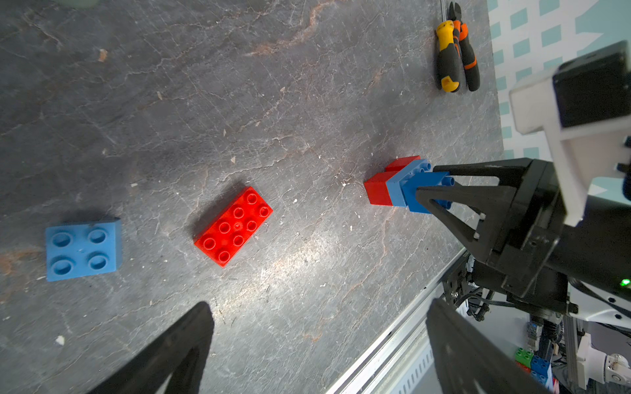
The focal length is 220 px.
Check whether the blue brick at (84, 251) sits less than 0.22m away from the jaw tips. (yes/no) Yes.
